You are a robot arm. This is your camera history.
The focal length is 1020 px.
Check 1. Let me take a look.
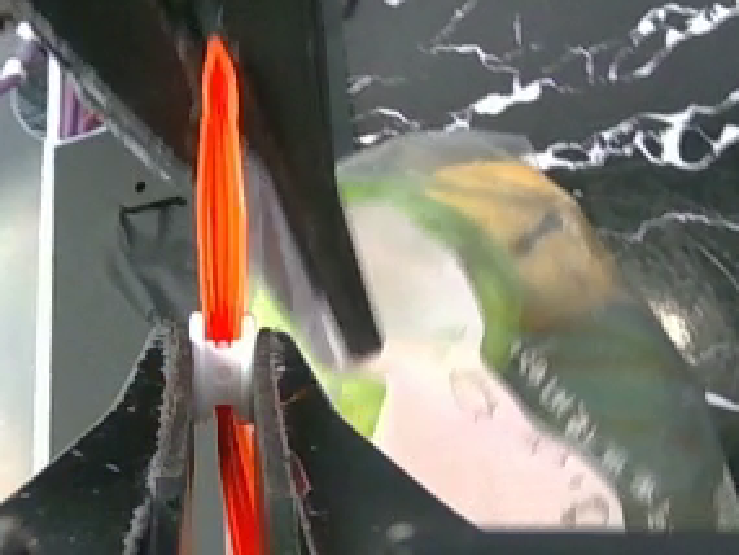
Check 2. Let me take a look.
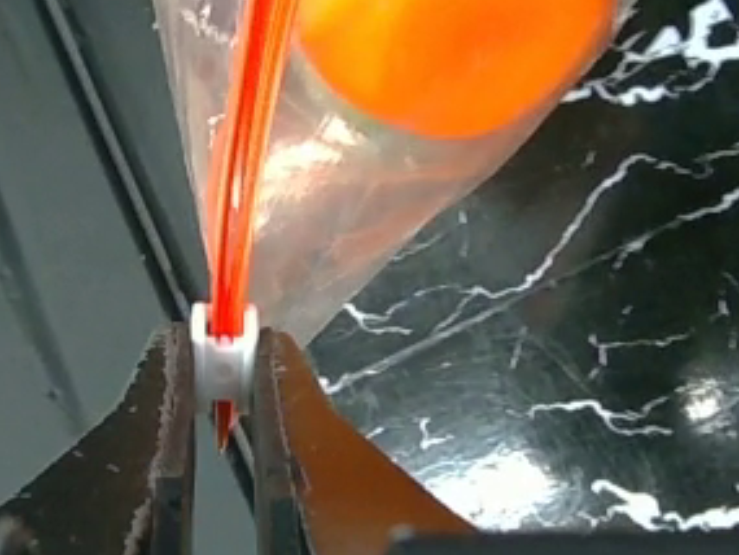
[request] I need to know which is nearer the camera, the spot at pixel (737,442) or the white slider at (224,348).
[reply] The white slider at (224,348).
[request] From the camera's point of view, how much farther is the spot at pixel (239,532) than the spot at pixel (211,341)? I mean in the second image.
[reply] Around 23.2cm.
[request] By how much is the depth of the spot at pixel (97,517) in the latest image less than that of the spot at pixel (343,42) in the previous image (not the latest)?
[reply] 39.8cm.
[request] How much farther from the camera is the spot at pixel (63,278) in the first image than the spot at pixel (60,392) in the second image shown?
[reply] 10.2cm.
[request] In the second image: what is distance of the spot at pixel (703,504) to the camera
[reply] Around 33.3cm.
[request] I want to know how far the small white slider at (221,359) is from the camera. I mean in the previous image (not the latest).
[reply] Around 13.9cm.
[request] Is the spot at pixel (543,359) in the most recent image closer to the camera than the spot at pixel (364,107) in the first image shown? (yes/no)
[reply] Yes.
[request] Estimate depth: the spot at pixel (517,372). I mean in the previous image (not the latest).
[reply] Around 20.3cm.
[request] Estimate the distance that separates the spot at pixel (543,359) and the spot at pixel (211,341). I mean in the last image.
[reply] Around 22.4cm.
